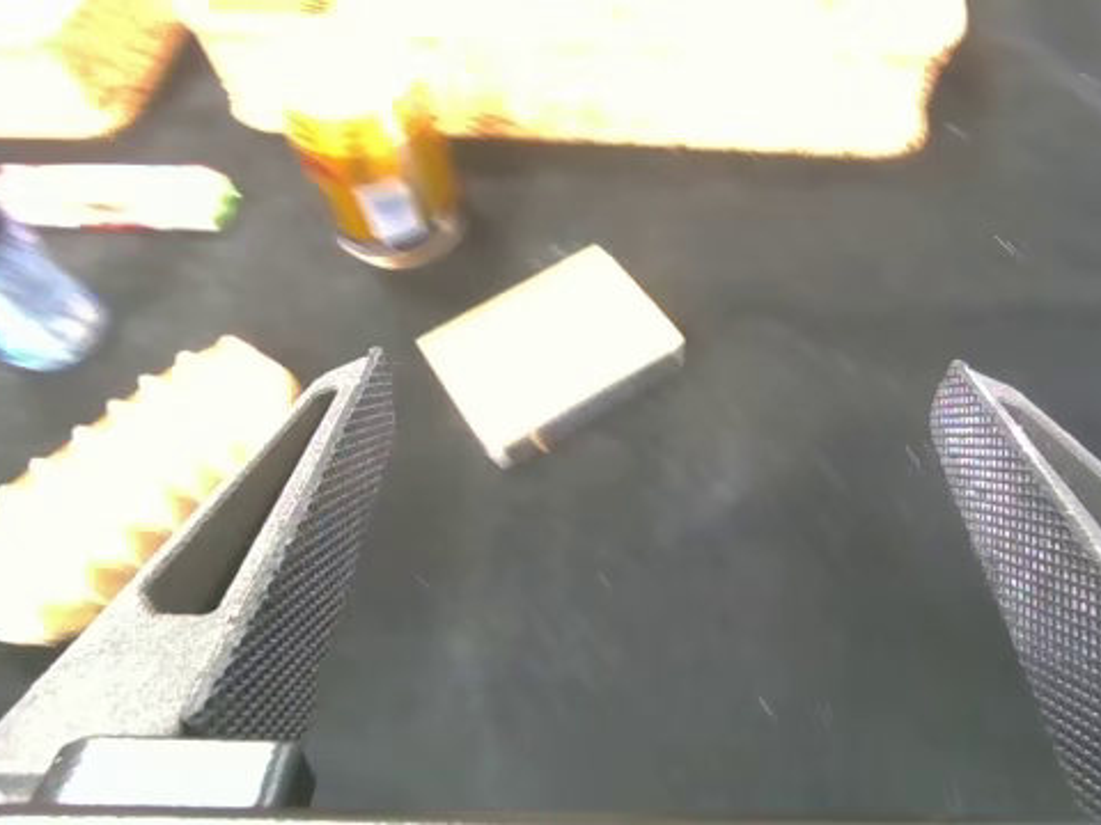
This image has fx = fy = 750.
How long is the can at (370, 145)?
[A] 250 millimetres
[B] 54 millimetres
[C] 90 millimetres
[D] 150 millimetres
C

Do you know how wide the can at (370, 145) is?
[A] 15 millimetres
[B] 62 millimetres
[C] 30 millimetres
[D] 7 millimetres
B

